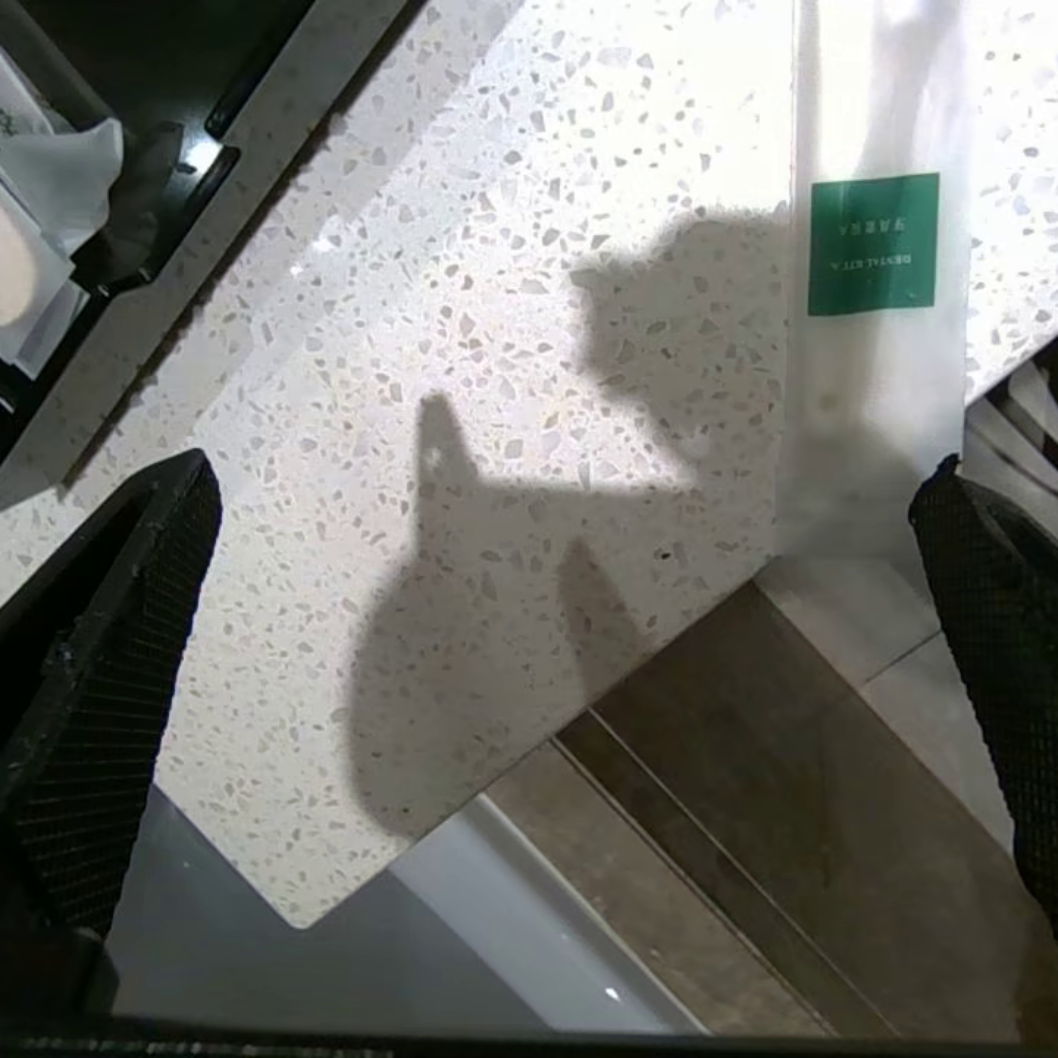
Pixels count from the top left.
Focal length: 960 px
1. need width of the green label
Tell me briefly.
Around 2.7 cm across.
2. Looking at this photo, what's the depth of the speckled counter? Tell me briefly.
Estimated at 25.0 cm.
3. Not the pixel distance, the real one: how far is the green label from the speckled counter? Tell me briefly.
About 10.2 cm, straight-line.
